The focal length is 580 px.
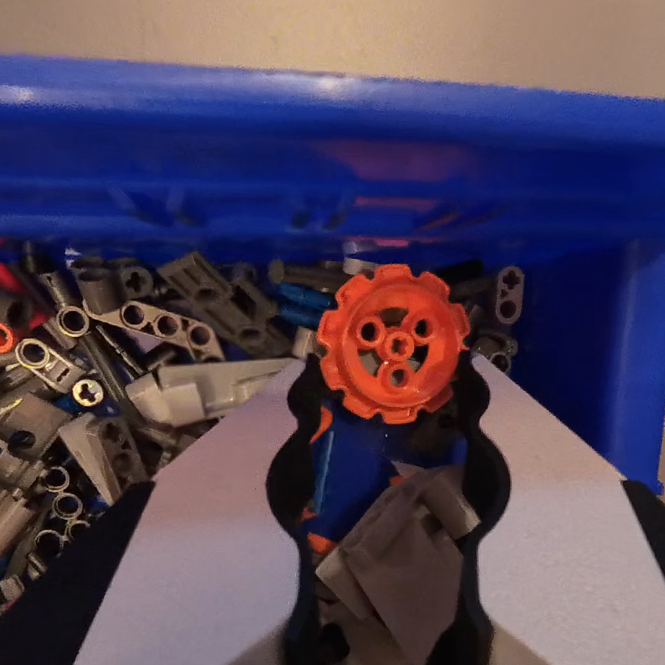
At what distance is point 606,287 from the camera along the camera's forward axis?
126 mm

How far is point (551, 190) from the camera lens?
0.278ft

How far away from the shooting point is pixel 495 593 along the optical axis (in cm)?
6.8

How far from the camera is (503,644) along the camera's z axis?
6.2cm

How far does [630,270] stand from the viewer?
4.73 inches

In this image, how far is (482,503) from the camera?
98 mm

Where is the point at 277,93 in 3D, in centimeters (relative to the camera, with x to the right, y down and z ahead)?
(-0.4, -2.2, 6.0)

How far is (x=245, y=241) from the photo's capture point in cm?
12.5

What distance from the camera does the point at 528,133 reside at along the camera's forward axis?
0.208ft

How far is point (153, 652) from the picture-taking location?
6.5cm
